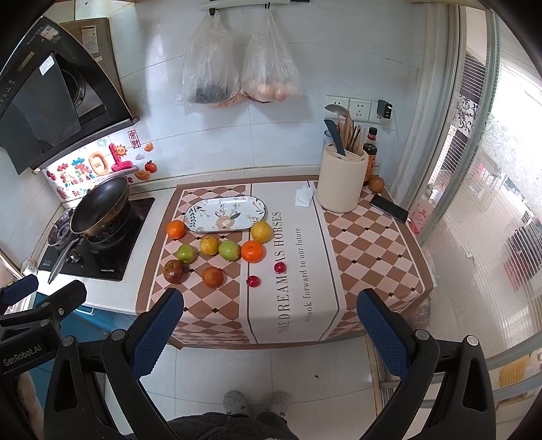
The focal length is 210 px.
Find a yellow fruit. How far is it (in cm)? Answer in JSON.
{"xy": [262, 233], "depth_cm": 58.9}
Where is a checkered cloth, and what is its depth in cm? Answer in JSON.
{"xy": [373, 257], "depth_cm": 56.8}
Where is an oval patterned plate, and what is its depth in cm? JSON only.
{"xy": [219, 214], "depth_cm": 69.8}
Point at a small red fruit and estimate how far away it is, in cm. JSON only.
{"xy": [253, 281], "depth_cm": 51.8}
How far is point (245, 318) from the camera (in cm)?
47.6
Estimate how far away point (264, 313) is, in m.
0.479
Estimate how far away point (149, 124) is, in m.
0.615
